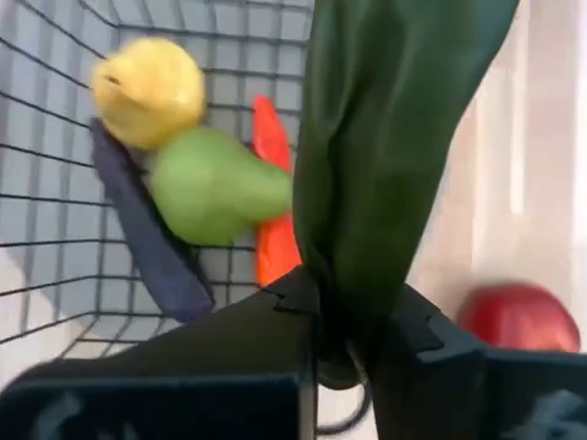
- depth of the green cucumber located at <387, 136>: 6.4 centimeters
- depth of pixel <389, 263>: 7.3 centimeters
- depth of pixel <442, 340>: 6.4 centimeters
- depth of pixel <385, 82>: 6.3 centimeters
- depth of pixel <76, 109>: 30.0 centimeters
- depth of pixel <265, 47>: 31.2 centimeters
